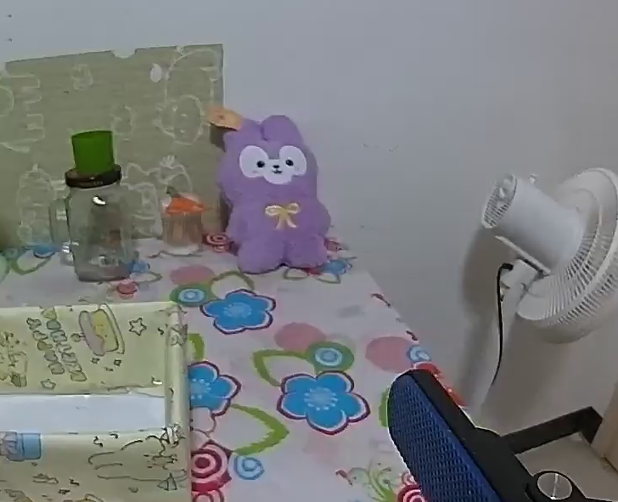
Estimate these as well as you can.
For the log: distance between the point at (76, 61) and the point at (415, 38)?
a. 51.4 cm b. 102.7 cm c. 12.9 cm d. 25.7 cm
a
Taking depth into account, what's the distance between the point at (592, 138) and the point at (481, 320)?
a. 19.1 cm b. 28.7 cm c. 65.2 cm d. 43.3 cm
d
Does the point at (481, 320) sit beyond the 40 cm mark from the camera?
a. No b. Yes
b
